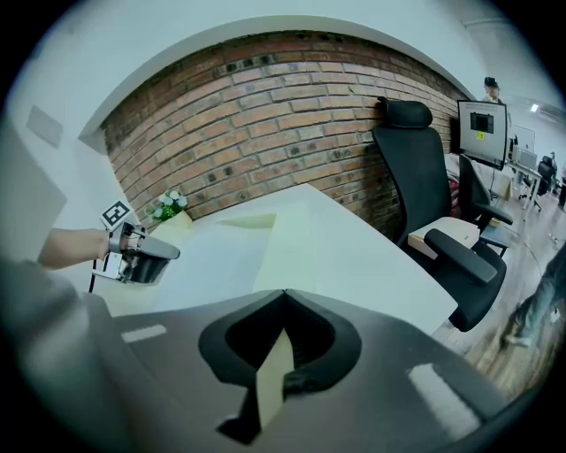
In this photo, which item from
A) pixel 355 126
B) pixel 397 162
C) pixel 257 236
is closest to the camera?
pixel 257 236

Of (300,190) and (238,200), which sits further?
(238,200)

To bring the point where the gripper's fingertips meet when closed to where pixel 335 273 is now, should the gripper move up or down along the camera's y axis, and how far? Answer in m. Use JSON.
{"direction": "down", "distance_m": 0.021}

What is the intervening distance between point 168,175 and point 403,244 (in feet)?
3.62

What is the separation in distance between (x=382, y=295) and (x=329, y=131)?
0.61 metres

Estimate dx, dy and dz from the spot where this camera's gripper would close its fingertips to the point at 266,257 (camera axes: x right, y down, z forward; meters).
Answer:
(-0.016, -0.012, 0.052)

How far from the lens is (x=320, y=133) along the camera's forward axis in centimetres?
49.3

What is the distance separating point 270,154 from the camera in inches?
19.96

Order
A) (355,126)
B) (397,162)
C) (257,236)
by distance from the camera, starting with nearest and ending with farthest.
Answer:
(257,236) → (397,162) → (355,126)

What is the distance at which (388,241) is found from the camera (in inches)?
7.65

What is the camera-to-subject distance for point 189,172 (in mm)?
475

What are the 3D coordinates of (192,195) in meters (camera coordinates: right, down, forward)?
(-0.416, -0.126, 0.519)

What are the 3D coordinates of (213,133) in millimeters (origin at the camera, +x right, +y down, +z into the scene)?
(-281, -353, 427)

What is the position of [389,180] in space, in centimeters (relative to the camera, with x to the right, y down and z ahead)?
(61.6, -25.1, 65.3)

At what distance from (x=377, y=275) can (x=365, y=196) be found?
65.2 centimetres

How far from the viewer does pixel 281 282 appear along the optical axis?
0.13 metres

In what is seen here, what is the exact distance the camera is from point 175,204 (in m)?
0.44

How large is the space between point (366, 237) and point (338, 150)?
486 mm

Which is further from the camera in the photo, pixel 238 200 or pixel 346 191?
pixel 346 191

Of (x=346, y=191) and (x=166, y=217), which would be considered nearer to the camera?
(x=166, y=217)

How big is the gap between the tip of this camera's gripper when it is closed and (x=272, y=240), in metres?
0.08

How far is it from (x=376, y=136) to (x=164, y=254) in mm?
754

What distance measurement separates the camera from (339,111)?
0.46 meters

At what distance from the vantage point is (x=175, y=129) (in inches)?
14.98

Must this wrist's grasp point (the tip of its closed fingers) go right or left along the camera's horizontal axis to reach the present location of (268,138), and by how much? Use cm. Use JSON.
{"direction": "left", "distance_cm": 6.1}

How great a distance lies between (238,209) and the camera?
53.1 cm

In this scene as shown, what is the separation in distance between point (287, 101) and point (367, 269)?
2.004 feet
